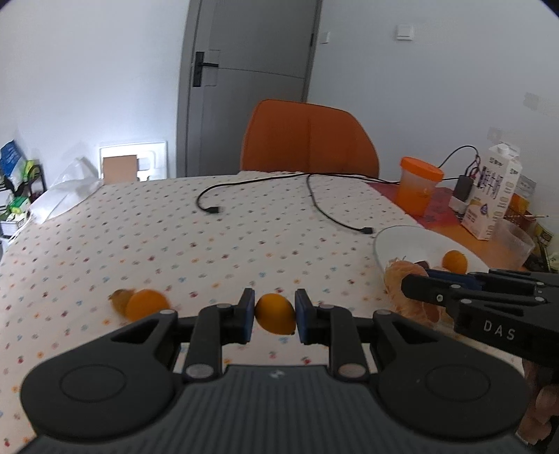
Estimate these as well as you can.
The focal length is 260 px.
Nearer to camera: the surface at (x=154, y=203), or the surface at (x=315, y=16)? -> the surface at (x=154, y=203)
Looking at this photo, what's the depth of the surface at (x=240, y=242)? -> 13.3 inches
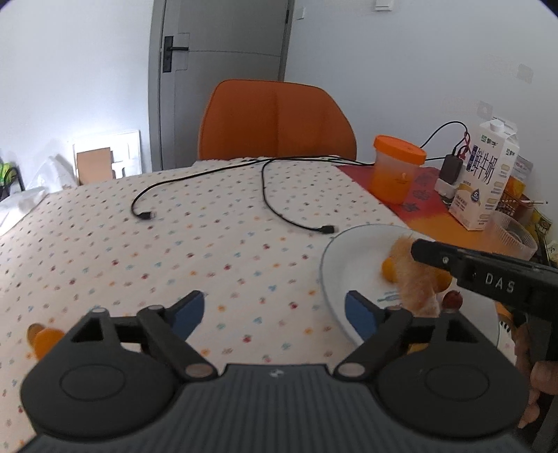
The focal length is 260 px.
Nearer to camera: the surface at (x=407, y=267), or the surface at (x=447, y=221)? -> the surface at (x=407, y=267)
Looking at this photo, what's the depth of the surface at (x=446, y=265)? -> 6.2 inches
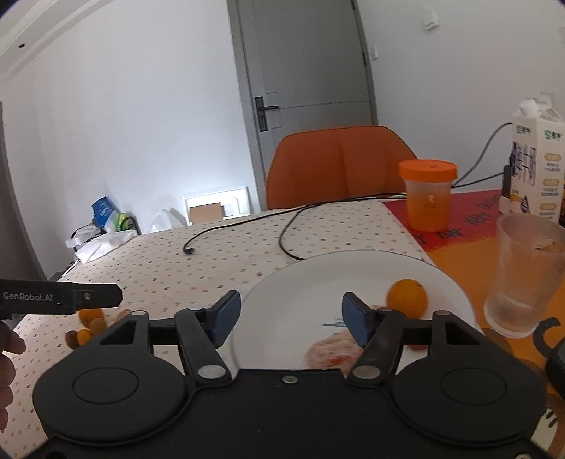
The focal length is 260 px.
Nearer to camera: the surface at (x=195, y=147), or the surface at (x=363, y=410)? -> the surface at (x=363, y=410)
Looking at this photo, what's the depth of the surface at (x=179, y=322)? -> 3.2 inches
